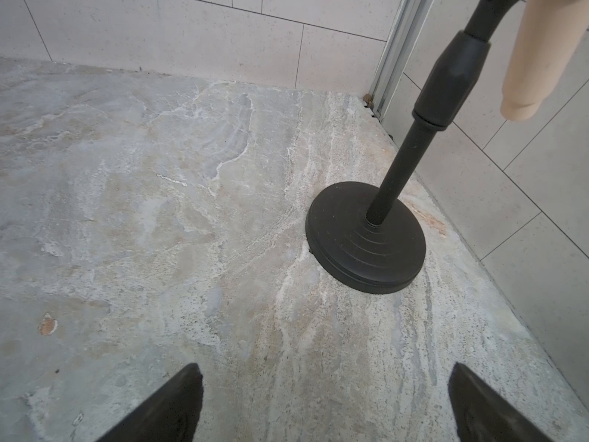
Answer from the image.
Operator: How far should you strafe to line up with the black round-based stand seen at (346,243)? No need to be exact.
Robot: Right: 2 centimetres.
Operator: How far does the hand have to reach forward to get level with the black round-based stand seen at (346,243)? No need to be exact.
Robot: Around 13 centimetres.
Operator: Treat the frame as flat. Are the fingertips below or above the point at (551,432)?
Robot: Above.
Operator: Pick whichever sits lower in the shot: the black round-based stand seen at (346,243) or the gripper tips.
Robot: The gripper tips.
